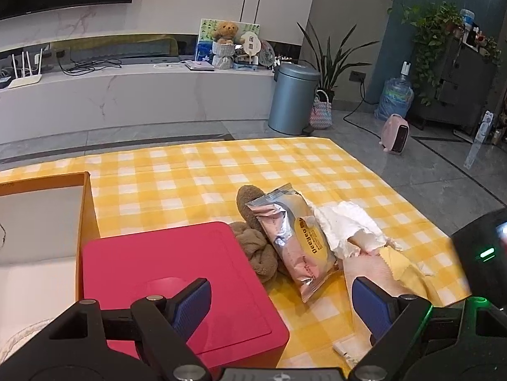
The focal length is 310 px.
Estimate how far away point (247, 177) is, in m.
0.558
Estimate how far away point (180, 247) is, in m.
0.228
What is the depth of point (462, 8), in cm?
251.5
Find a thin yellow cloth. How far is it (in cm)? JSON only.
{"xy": [145, 189], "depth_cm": 46.7}
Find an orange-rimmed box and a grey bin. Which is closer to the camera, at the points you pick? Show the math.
Orange-rimmed box: pixel (16, 236), depth ~ 29.1 cm
Grey bin: pixel (296, 81), depth ~ 174.6 cm
Comparison: 29.1 < 174.6
Closer: orange-rimmed box
